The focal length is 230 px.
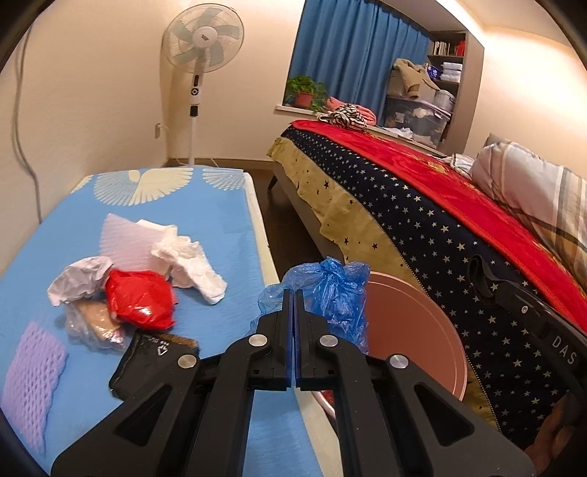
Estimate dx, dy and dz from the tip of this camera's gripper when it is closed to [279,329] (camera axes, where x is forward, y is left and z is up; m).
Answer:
(-0.042, 0.006, -0.002)

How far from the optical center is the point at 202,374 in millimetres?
63

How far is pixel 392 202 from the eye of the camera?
0.392 metres

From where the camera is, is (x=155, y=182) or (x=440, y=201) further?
(x=155, y=182)

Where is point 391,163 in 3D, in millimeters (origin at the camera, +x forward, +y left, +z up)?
(445, -215, 168)

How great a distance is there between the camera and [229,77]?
113.1 cm

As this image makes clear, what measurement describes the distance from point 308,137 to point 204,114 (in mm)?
890

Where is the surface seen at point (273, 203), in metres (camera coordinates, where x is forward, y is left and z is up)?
(1.236, 0.113, 0.201)

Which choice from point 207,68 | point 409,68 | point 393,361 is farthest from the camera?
point 409,68

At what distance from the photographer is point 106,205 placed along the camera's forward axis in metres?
0.331

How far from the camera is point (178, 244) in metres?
0.236

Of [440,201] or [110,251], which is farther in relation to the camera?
[440,201]

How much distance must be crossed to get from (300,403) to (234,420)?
13.0 cm

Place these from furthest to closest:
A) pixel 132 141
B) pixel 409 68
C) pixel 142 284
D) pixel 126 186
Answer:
1. pixel 409 68
2. pixel 132 141
3. pixel 126 186
4. pixel 142 284

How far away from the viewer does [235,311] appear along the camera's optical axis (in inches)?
8.50

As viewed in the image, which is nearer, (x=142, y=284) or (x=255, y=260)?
(x=142, y=284)

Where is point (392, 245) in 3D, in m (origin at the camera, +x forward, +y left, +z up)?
(0.390, -0.181, -0.010)

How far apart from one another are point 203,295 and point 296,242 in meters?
0.798

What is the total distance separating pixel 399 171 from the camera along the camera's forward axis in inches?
16.15

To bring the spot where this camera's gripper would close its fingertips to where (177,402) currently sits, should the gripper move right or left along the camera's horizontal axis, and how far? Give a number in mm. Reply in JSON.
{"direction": "left", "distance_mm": 33}

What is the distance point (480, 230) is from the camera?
9.59 inches

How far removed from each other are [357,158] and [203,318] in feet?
1.568

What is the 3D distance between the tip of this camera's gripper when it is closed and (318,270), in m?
0.026

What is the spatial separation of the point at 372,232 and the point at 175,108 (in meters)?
1.443

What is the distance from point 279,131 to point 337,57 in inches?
46.79

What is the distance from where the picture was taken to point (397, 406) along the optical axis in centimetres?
4.9

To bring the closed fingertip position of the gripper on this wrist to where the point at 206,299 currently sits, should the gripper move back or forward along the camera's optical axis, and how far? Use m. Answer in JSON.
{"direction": "forward", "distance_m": 0.088}
